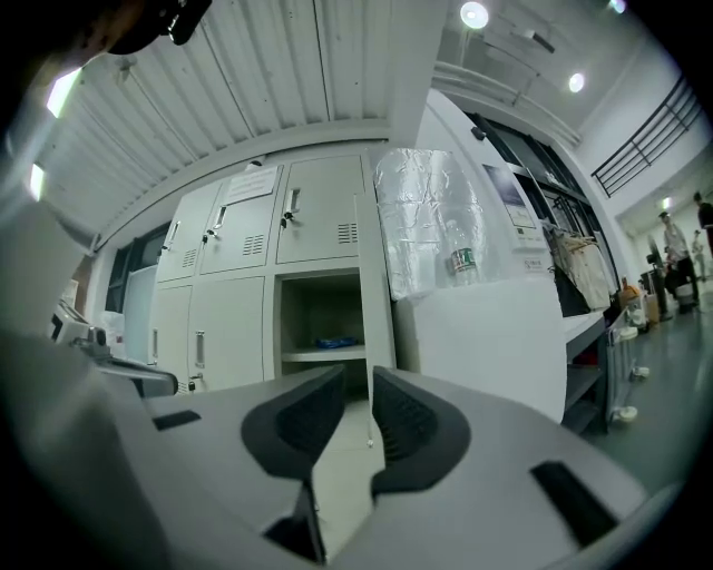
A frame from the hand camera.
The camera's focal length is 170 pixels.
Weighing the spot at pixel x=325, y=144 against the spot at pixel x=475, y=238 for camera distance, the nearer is the spot at pixel x=475, y=238.
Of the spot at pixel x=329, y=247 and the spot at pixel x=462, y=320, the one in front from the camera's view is the spot at pixel x=462, y=320.
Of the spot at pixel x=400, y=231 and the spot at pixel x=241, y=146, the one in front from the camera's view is the spot at pixel x=400, y=231.
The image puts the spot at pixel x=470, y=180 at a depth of 106.8 cm.
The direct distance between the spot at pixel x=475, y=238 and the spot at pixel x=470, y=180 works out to 103.0 cm.
